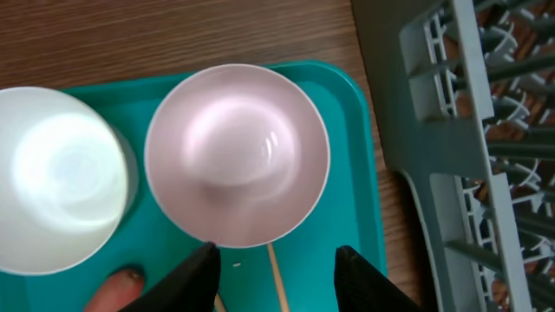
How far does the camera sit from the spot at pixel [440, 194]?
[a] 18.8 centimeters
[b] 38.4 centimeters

a

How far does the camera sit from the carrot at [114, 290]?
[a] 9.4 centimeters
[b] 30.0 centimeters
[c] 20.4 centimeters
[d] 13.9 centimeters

c

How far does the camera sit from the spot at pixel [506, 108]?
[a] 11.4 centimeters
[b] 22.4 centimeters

b

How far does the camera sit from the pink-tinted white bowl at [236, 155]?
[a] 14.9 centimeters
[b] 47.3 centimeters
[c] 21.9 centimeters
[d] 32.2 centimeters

c

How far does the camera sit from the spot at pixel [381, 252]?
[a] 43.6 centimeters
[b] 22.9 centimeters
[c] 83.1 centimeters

b

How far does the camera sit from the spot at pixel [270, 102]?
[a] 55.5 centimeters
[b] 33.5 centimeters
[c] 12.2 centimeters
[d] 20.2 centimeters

d

